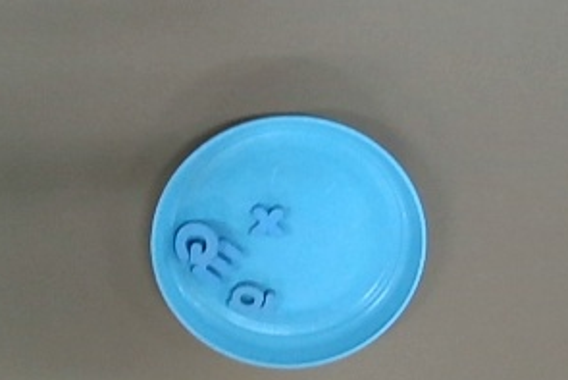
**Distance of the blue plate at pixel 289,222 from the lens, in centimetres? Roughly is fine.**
55 cm.

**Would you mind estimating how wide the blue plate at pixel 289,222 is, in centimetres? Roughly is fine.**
19 cm.

